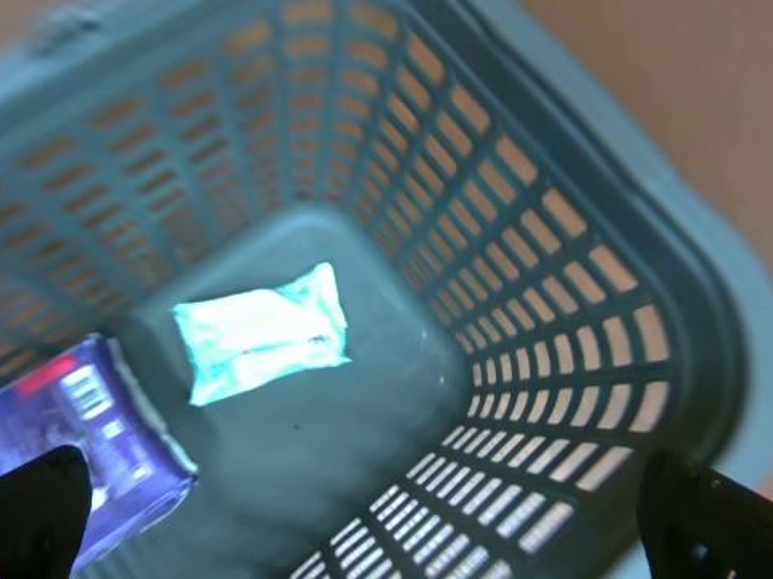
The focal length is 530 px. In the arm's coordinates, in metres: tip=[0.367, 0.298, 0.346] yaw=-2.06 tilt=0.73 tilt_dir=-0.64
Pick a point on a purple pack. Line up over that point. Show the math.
Purple pack: at (74, 404)
Spot straight below the gripper: (295, 440)
Error right in the picture ≈ -0.148 m
Error up in the picture ≈ 0.022 m
Picture right, in the arm's axes = (cos(yaw), sin(yaw)) = (cos(-2.06), sin(-2.06)) = (-0.470, -0.883)
Picture up, in the arm's axes = (-sin(yaw), cos(yaw)) = (0.883, -0.470)
Move = error right * picture right + error up * picture up = -0.148 * (-0.470, -0.883) + 0.022 * (0.883, -0.470) = (0.089, 0.120) m
New position = tip + move = (0.367, 0.298) + (0.089, 0.120) = (0.456, 0.418) m
Length of the move = sqrt(0.089^2 + 0.120^2) = 0.149 m
Already lined up (within 0.02 m)? 0.149 >= 0.02, so no
